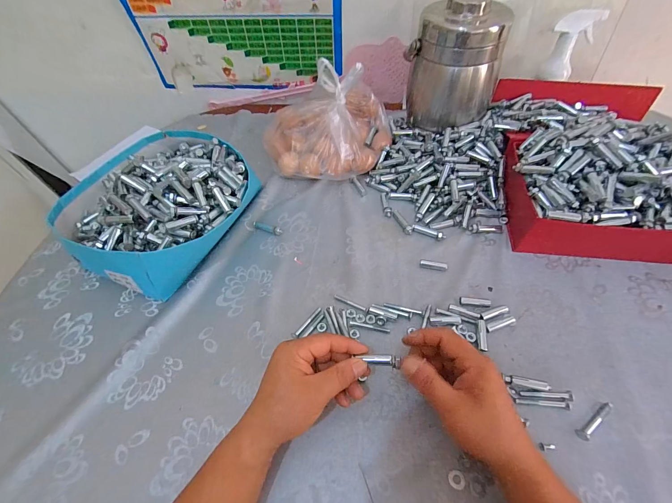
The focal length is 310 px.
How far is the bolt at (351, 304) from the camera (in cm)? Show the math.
Endpoints: (333, 297), (369, 311)
True span ≈ 5.4 cm
Apparent span = sqrt((369 - 333)^2 + (311 - 297)^2) = 39 px
Distance = focal length * true span / apparent span = 310 * 5.4 / 39 = 42.9 cm
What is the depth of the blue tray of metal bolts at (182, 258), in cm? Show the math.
Endpoints: (89, 271), (221, 140)
True span ≈ 31.5 cm
Apparent span = sqrt((221 - 89)^2 + (271 - 140)^2) = 186 px
Distance = focal length * true span / apparent span = 310 * 31.5 / 186 = 52.5 cm
